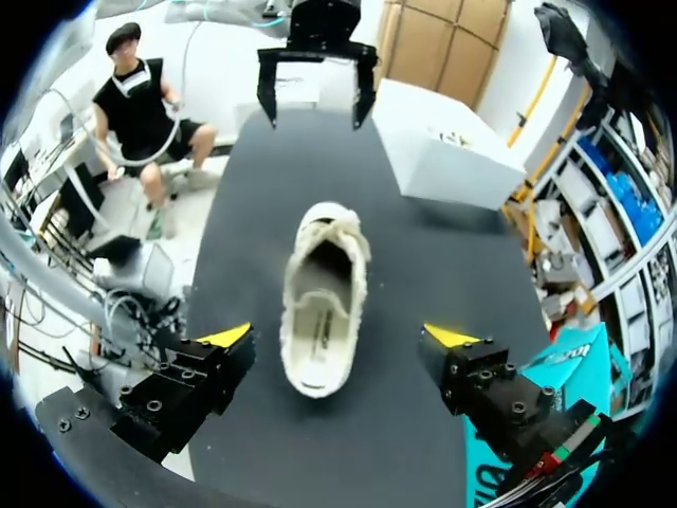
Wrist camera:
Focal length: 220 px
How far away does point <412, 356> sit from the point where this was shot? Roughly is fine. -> 27 centimetres
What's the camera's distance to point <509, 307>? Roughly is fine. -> 33 centimetres
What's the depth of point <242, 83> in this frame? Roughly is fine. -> 108 centimetres
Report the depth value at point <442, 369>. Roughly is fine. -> 7 centimetres
